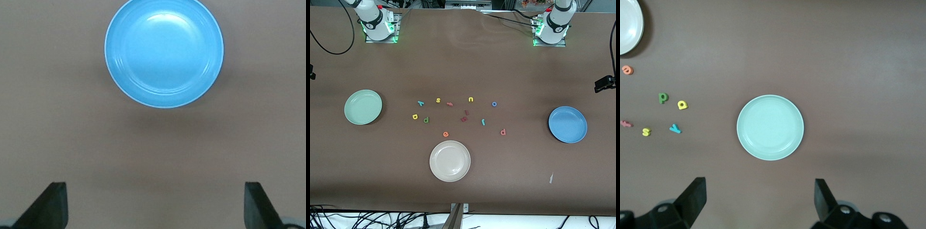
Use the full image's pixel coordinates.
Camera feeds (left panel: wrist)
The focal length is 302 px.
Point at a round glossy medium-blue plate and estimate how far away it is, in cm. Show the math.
Pixel: (164, 48)
Edges: (104, 49), (224, 49)
Span in pixels = 224 - 104 = 120 px
True span: about 19.8 cm
Distance from the camera = focal length * true span / span in pixels = 302 * 19.8 / 120 = 49.8 cm
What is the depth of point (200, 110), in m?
0.543
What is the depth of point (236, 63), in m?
0.524
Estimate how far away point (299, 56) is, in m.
0.519
